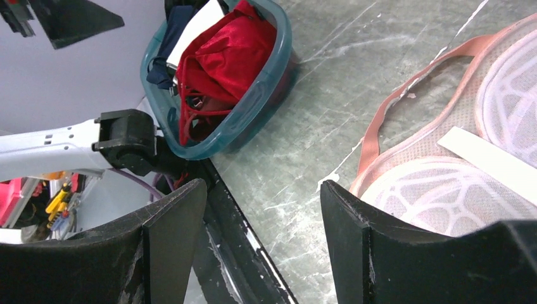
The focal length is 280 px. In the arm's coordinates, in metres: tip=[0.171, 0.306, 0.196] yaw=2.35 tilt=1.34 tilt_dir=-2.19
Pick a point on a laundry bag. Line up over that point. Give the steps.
Laundry bag: at (437, 190)
Spot straight below the gripper: (375, 225)
Offset right in the picture ≈ 0.063 m
Offset up in the picture ≈ 0.024 m
Picture right, in the arm's axes = (cos(yaw), sin(yaw)) = (cos(2.35), sin(2.35)) = (-0.703, 0.711)
Picture up, in the arm's axes = (-sin(yaw), cos(yaw)) = (-0.711, -0.703)
Move = offset right × picture right + offset up × picture up = 0.063 × (-0.703, 0.711) + 0.024 × (-0.711, -0.703) = (-0.061, 0.028) m
New position = tip + move = (0.171, 0.306) + (-0.061, 0.028) = (0.110, 0.334) m
Distance to move = √((-0.061)² + 0.028²) = 0.067 m
Already lined up (within 0.02 m)? 0.067 ≥ 0.02, so no
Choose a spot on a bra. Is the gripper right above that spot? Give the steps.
Bra: at (221, 54)
Spot straight below the gripper: (375, 225)
Offset right in the picture ≈ -0.139 m
Offset up in the picture ≈ 0.227 m
Picture right, in the arm's axes = (cos(yaw), sin(yaw)) = (cos(2.35), sin(2.35)) = (-0.703, 0.711)
Picture up, in the arm's axes = (-sin(yaw), cos(yaw)) = (-0.711, -0.703)
Move = offset right × picture right + offset up × picture up = -0.139 × (-0.703, 0.711) + 0.227 × (-0.711, -0.703) = (-0.064, -0.258) m
New position = tip + move = (0.171, 0.306) + (-0.064, -0.258) = (0.107, 0.048) m
Distance to move = √((-0.064)² + (-0.258)²) = 0.266 m
Lined up (within 0.02 m)? 0.266 ≥ 0.02, so no
